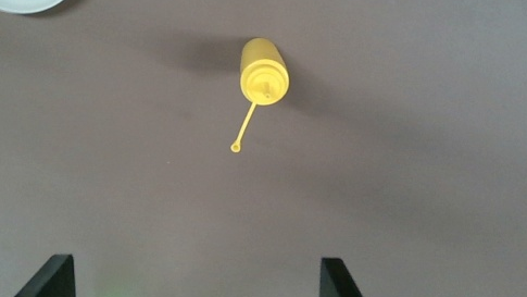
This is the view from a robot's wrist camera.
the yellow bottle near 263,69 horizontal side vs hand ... right
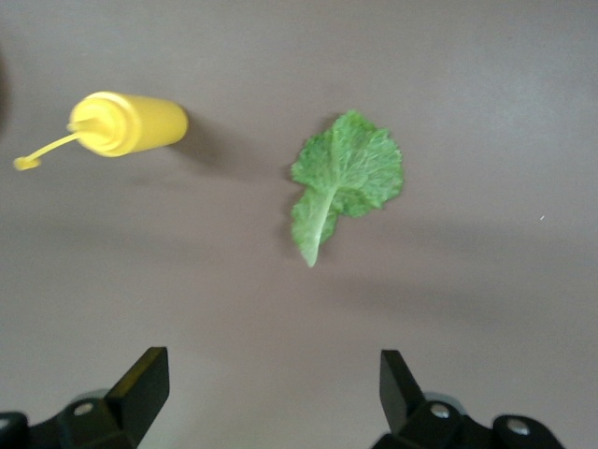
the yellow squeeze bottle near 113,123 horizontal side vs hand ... left
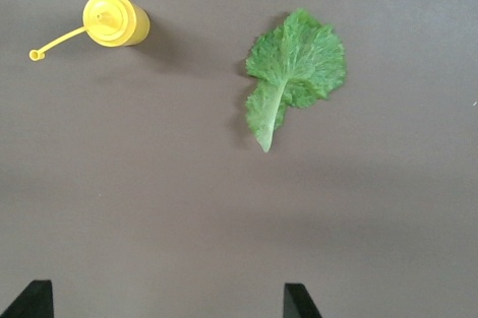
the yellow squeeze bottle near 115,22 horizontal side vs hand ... left
